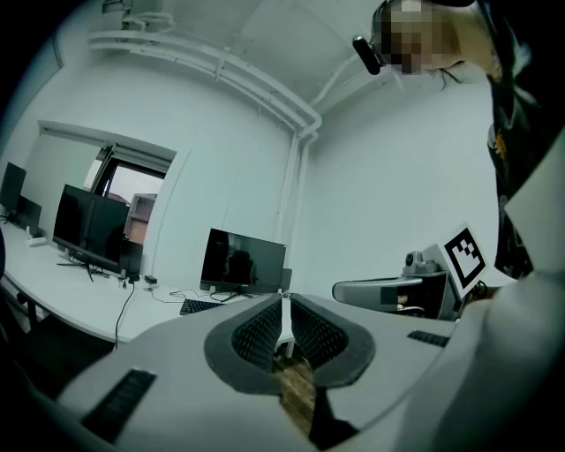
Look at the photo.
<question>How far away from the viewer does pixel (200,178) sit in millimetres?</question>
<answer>Looks like 997 millimetres.</answer>
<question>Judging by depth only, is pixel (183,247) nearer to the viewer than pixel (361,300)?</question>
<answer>no</answer>
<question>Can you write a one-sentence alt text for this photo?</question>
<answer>A fisheye view from a gripper in a white-walled office, with desks and computer equipment ahead and a person leaning in at the right.</answer>
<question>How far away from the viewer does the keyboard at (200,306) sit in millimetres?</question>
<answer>Close to 571 millimetres.</answer>
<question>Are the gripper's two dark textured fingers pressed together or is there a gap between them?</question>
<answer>There is a gap between the two fingers.</answer>
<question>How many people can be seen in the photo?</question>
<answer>One person can be seen.</answer>
